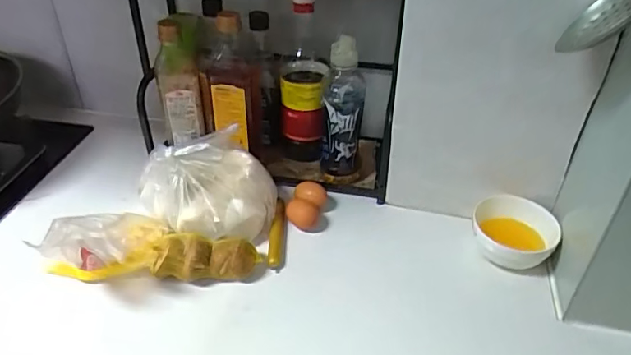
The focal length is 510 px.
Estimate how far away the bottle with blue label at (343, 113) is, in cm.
78.0
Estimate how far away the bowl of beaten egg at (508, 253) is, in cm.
71.1
